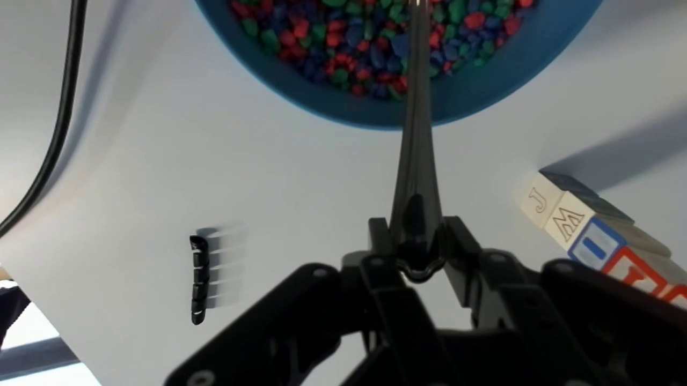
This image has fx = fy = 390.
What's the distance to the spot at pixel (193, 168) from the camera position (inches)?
9.7 in.
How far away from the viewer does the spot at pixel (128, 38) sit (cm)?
20.6 cm.
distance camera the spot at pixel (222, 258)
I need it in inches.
11.2 in.
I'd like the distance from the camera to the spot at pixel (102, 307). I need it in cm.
29.5 cm.
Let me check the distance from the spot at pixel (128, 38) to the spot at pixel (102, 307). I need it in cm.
20.1 cm.
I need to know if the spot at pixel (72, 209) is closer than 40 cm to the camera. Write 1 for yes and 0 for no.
1
